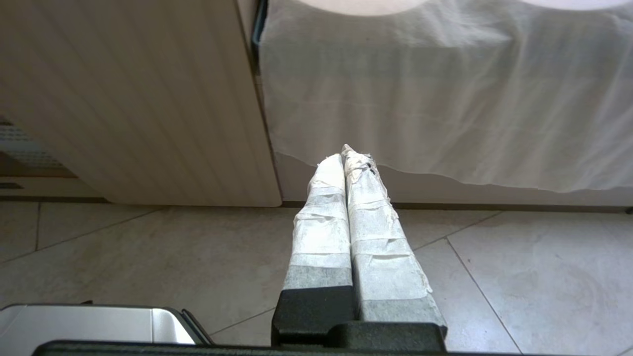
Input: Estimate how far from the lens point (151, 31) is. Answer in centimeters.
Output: ~35.5 centimeters
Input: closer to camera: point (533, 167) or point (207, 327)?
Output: point (533, 167)
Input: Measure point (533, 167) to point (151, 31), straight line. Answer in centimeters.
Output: ~61.4 centimeters
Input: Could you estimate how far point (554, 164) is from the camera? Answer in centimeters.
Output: ~53.5 centimeters
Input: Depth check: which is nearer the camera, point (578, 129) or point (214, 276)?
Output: point (578, 129)
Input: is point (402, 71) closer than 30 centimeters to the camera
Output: no
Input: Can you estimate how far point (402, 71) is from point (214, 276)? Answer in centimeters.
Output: ~55.9 centimeters
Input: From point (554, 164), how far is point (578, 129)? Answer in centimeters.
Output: ~8.5 centimeters
